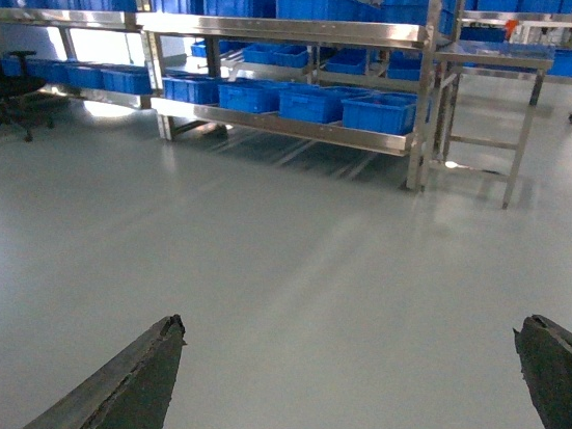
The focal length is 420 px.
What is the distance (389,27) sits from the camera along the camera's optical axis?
2.028 meters

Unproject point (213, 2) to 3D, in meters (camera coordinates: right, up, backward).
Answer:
(-0.421, 1.240, -2.523)

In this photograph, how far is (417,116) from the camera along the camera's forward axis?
7.441ft

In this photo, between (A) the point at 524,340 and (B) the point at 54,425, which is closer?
(B) the point at 54,425

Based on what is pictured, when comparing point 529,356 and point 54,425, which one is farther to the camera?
point 529,356

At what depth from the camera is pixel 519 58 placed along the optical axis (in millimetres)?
1937

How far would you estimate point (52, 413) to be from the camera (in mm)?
70

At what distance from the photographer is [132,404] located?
7.6cm

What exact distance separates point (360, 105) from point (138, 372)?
2354mm

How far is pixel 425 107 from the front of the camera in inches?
87.71

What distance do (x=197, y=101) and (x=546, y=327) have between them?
296.1 cm

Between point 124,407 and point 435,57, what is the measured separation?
2324mm

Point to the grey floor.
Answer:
(315,288)

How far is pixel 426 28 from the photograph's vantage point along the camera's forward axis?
6.665 feet

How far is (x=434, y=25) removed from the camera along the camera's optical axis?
2.018m

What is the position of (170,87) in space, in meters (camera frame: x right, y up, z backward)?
(-0.802, 0.885, -3.013)

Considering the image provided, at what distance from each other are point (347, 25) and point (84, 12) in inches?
80.23

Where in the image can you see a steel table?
(494, 62)
